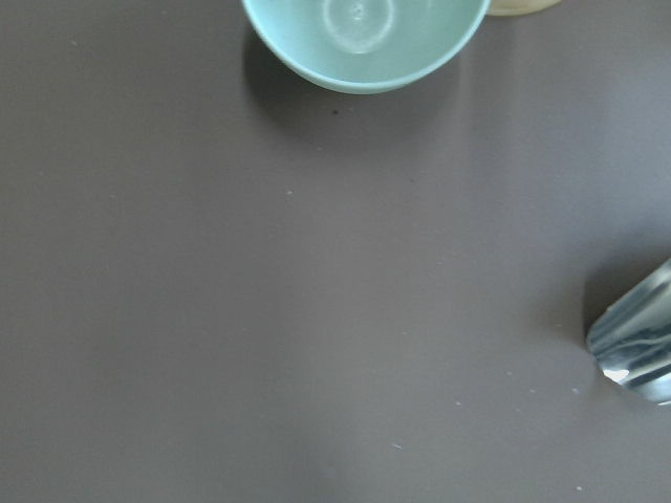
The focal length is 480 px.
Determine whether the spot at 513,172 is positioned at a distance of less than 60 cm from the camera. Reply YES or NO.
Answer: YES
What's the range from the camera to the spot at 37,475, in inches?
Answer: 11.9 in, roughly.
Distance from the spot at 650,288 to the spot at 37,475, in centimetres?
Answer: About 39.3 cm, straight-line.
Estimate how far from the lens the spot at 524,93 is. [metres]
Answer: Depth: 0.305 m.
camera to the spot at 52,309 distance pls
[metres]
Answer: The spot at 52,309 sits about 0.303 m away.
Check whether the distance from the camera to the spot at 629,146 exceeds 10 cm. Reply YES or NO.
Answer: YES
